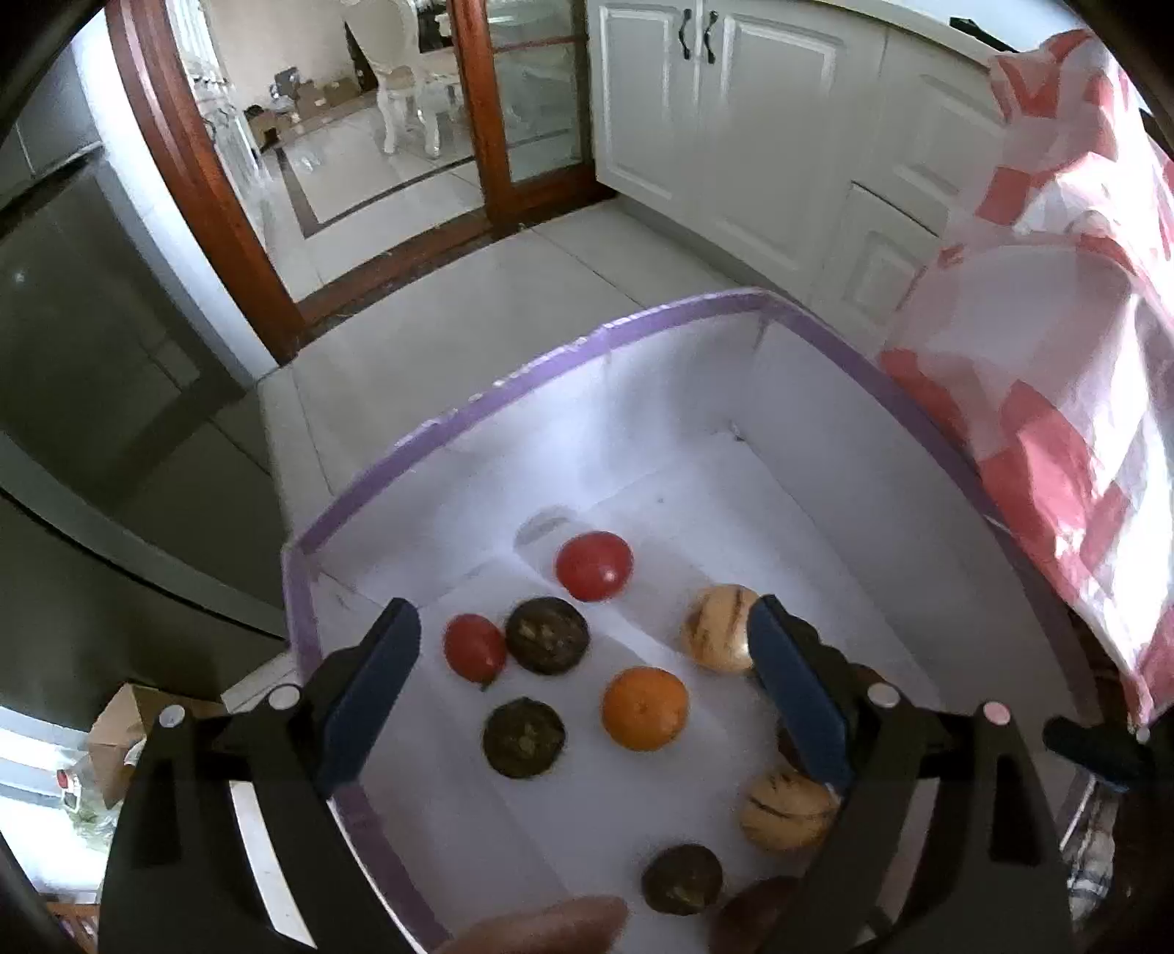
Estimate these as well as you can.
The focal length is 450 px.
Q1. How wide is the dark brown round fruit @ x=548, y=637, so I know how far to open the claw (millimetres)?
A1. Somewhere near 39 mm.

